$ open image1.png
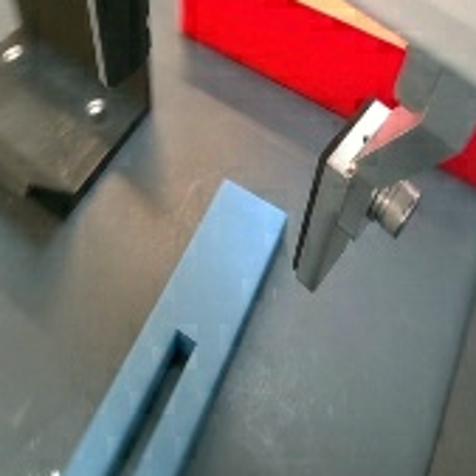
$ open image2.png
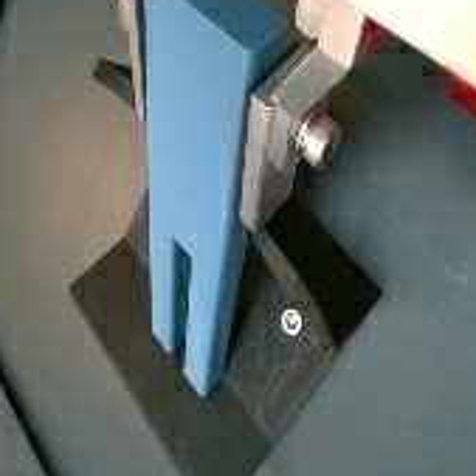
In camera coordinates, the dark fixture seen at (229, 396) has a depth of 22.7 centimetres.
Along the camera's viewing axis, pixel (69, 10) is 27.3 centimetres out.
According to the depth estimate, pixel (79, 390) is 29.0 centimetres from the camera.
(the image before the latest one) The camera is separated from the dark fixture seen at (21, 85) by 28.1 centimetres.
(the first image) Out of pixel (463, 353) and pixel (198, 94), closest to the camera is pixel (463, 353).
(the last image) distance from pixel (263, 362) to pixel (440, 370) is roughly 7.6 centimetres
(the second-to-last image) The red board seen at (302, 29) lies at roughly 28.3 centimetres from the camera.
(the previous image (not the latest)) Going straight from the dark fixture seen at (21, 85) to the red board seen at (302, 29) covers 18.8 centimetres.
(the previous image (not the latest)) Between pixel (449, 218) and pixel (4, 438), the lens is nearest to pixel (4, 438).
